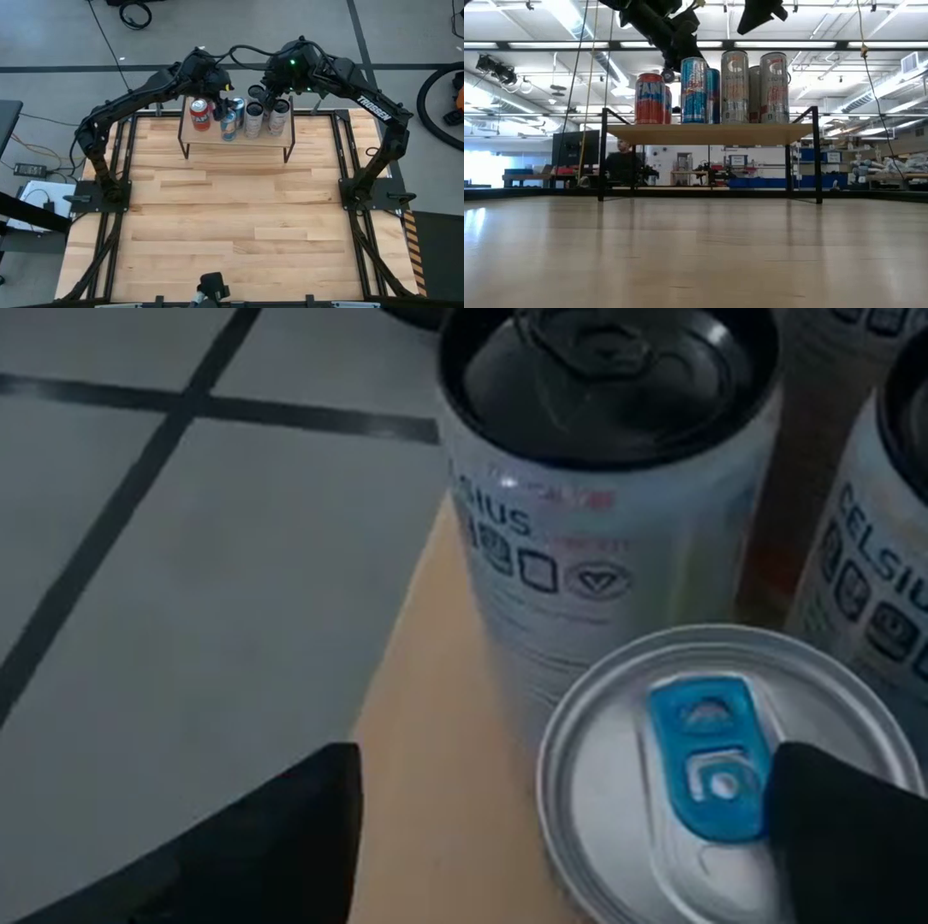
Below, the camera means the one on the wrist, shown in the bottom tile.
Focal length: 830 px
Sighting down the gripper, is the blue-tab can near (729, 782) within 4 centimeters of that line? Yes or no?
Yes.
I want to know how far the blue-tab can near (729, 782) is from the camera. Measure in cm.
Roughly 11.1 centimeters from the viewpoint.
